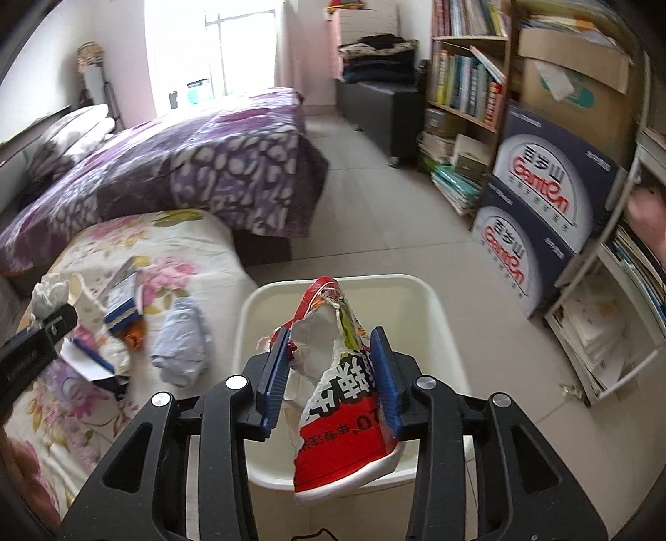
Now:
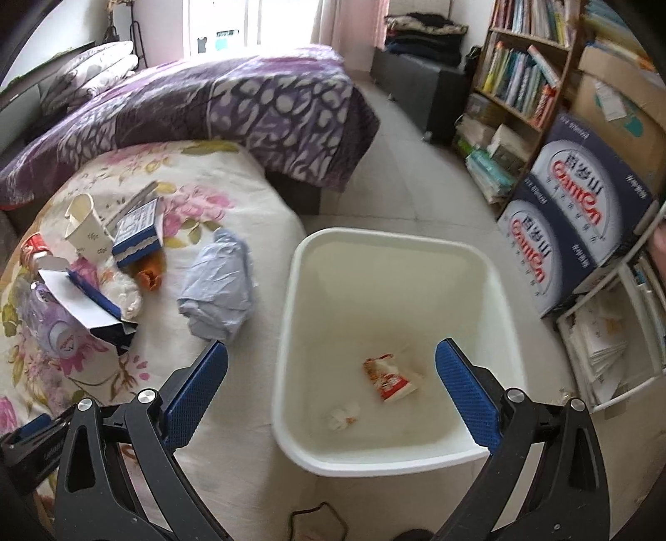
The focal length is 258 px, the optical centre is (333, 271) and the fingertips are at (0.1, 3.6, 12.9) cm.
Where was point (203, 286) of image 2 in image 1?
[167, 345]
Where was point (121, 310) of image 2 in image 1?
[114, 366]
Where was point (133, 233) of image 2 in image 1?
[118, 305]
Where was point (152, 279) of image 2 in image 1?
[135, 341]
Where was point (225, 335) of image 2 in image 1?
[186, 381]
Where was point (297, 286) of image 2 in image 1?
[243, 338]
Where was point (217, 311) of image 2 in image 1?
[178, 363]
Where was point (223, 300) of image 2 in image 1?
[182, 355]
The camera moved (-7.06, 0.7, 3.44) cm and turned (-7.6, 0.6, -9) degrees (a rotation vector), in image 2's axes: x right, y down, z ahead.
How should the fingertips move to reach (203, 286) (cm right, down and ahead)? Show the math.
Same point in image 1: (167, 345)
Lens distortion: too large to triangulate
Estimated depth: about 16.0 cm
Right of the camera: about -8.9 cm
Down from the camera: about 1.0 cm
Offset = (right, down, depth) - fingertips = (-8.9, 1.0, 16.0) - (0.1, 3.6, 12.9) = (-9.0, -2.6, 3.1) cm
Between the fingers? no
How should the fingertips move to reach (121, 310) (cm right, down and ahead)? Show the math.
Same point in image 1: (114, 366)
Lens distortion: too large to triangulate
Estimated depth: about 15.4 cm
Right of the camera: about -17.2 cm
Down from the camera: about 3.1 cm
Offset = (right, down, depth) - fingertips = (-17.2, 3.1, 15.4) - (0.1, 3.6, 12.9) = (-17.3, -0.5, 2.5) cm
Between the fingers? no
